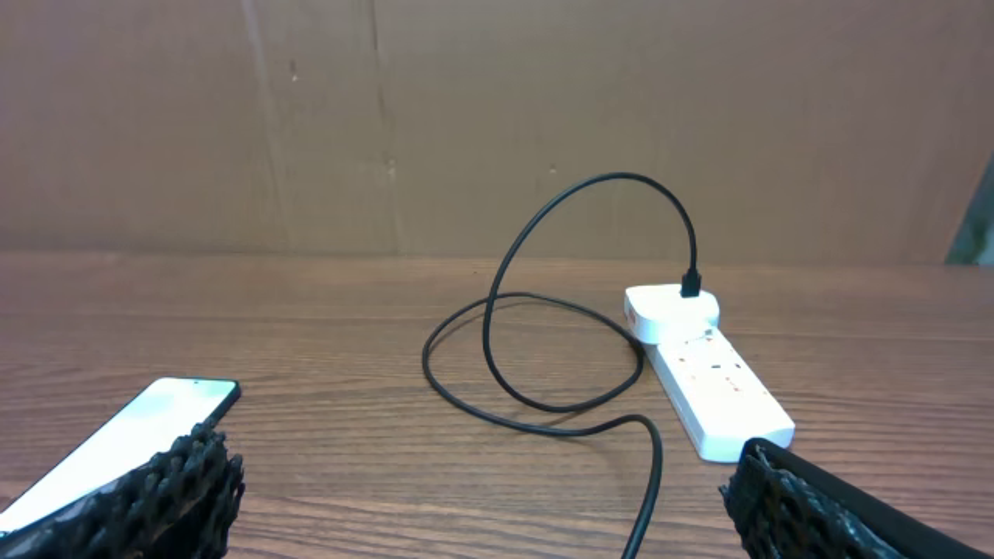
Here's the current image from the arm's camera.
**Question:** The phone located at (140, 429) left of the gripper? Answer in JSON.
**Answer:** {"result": true}

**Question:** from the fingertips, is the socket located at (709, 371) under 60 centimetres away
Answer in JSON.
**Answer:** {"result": true}

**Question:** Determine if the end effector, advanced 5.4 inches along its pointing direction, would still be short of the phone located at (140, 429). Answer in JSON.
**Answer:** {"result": true}

